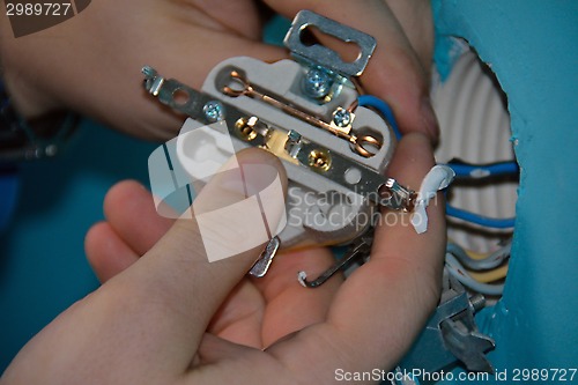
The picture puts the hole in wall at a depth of 300 mm.
